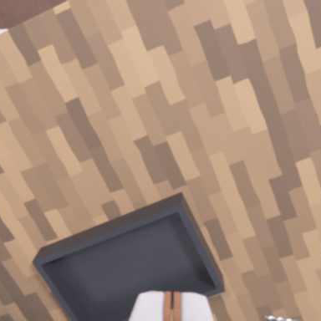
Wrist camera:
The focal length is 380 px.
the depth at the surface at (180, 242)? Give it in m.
~0.448 metres
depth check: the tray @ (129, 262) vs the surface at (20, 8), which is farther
the surface at (20, 8)
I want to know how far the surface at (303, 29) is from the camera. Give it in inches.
~14.1 inches
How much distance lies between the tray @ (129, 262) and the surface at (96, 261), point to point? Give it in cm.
~4.1 centimetres
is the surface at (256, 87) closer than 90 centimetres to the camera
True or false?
true
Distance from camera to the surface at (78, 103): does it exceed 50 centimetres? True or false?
false
